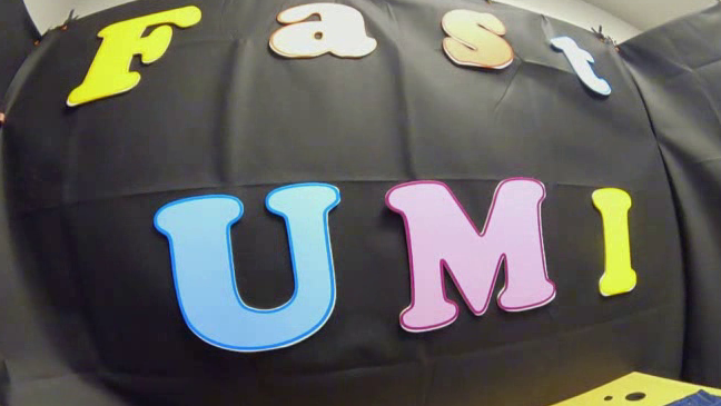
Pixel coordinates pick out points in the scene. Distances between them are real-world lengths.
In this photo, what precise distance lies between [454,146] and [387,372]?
1.726ft

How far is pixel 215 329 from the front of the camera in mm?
542

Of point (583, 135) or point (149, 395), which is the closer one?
point (149, 395)

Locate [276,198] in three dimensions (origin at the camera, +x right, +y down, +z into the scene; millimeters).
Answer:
(-147, -12, 615)

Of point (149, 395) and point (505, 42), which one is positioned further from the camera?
point (505, 42)

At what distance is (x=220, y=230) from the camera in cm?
58.5

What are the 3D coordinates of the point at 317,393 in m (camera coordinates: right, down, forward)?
(-0.087, 0.385, 0.556)

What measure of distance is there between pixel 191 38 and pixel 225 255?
23.08 inches

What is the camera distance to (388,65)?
74.3cm

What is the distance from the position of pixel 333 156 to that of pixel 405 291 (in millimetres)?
312

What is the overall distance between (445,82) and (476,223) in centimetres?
37.3

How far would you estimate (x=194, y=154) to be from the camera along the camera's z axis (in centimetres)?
61.1

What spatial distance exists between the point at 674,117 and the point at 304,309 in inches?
59.60

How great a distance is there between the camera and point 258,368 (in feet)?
1.803

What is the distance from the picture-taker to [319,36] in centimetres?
74.9

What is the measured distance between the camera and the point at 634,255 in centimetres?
77.6

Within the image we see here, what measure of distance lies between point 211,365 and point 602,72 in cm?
147.5

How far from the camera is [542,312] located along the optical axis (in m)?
0.670

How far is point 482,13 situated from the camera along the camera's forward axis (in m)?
0.888

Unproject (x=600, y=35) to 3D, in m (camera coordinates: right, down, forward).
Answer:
(0.930, -0.863, 1.075)
